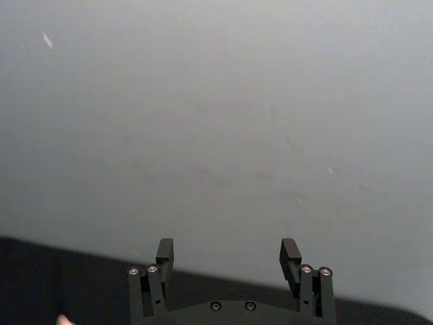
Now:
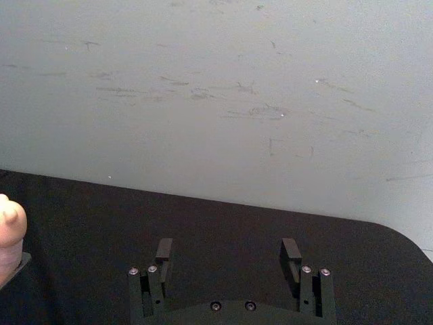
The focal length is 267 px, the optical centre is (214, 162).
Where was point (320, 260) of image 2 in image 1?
out of view
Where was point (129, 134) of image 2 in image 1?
[156, 214]
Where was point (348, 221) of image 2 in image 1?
[374, 305]
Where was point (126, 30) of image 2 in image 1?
[158, 127]
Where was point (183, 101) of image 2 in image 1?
[206, 186]
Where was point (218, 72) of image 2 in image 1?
[238, 161]
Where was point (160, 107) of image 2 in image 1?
[184, 191]
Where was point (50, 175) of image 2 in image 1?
[81, 249]
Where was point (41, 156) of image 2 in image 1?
[75, 232]
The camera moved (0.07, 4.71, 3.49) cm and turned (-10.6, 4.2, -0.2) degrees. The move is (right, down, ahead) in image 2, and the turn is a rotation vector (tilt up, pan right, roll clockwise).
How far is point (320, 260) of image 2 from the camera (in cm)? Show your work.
Match in image 1: out of view, so can't triangulate
Estimated depth ≈ 34.1 cm
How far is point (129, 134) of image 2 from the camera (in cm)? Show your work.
Match in image 1: (156, 214)
Lens distortion: small
With the camera's turn undone = (156, 214) rotated by (10.6, -4.2, 0.2) degrees = (136, 164)
Disparity in y = 164 − 134 = 30 px
Pixels from centre = 164 − 162 = 2 px
Depth = (focal length × move down − pixels from centre × move ahead) / disparity = (267 × 4.71 − 2 × 3.49) / 30 = (1257.57 − 6.98) / 30 = 1250.59 / 30 = 41.7 cm
